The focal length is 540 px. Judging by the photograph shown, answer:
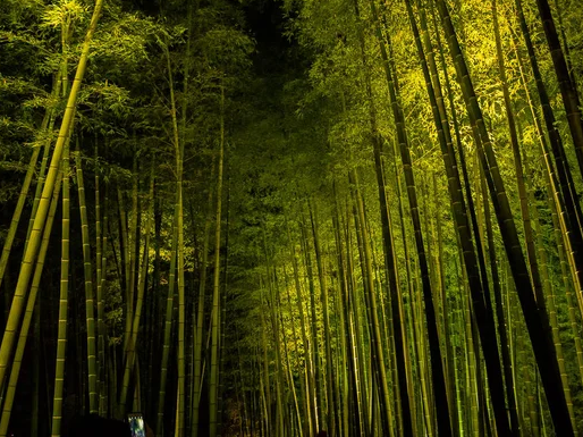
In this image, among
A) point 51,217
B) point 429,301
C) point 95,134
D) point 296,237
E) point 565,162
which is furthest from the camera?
point 296,237

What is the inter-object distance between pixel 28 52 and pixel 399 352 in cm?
415

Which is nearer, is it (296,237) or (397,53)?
(397,53)

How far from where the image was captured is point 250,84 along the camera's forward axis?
24.1ft

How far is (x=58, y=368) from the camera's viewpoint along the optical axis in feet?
12.2

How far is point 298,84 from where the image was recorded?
24.9ft

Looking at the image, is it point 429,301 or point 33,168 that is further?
point 33,168

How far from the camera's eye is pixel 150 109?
5812 millimetres

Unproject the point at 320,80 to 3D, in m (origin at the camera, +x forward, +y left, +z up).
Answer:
(6.22, -0.33, 1.59)

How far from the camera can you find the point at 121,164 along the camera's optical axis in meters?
6.79

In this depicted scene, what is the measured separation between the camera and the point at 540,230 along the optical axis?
5.15 meters

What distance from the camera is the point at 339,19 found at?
5023 millimetres

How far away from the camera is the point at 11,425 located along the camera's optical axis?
346 inches

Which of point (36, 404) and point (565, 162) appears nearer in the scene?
point (565, 162)

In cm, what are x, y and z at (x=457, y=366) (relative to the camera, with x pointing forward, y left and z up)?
(899, -271, -241)

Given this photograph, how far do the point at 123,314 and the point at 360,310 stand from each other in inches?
142

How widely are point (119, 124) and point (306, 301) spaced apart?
4.92m

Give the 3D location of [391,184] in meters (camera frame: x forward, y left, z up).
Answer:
(6.89, -1.27, 0.43)

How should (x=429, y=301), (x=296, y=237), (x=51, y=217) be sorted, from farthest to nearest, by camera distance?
(x=296, y=237)
(x=51, y=217)
(x=429, y=301)

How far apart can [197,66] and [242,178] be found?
93.7 inches

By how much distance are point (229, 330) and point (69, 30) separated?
991 centimetres

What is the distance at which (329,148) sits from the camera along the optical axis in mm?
7198

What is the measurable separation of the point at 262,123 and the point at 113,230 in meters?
2.86
